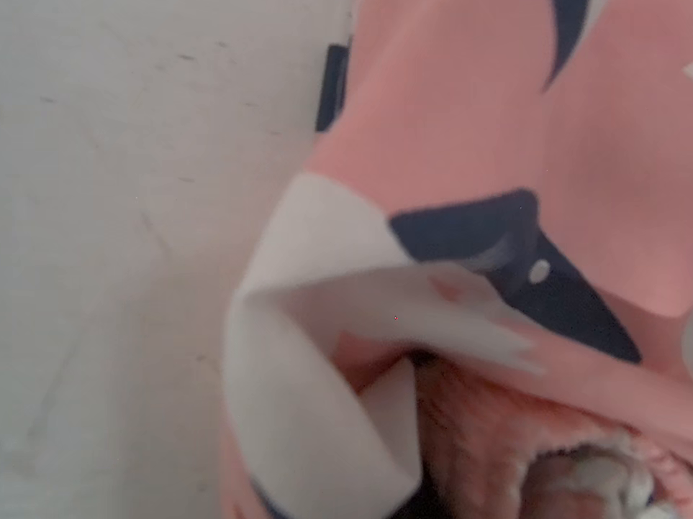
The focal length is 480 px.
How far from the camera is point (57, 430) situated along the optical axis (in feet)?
0.279

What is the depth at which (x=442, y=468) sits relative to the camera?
78mm

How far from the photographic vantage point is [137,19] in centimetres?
8.0

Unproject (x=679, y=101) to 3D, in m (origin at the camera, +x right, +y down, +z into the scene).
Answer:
(0.075, -0.033, 0.099)

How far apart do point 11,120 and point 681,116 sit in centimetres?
12.9

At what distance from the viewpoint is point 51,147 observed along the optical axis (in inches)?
3.15

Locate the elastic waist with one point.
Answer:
(558,499)

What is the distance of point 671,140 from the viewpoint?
0.099 metres

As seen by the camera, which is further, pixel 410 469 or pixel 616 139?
pixel 616 139

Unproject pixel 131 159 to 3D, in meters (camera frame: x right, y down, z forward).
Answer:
(-0.035, -0.016, 0.083)

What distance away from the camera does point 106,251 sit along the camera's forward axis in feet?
0.274

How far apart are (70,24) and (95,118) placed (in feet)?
0.046

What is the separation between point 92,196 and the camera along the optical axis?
8.2 centimetres

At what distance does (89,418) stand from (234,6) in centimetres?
6.9

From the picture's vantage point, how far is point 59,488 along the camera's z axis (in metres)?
0.086

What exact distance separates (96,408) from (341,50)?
70 mm
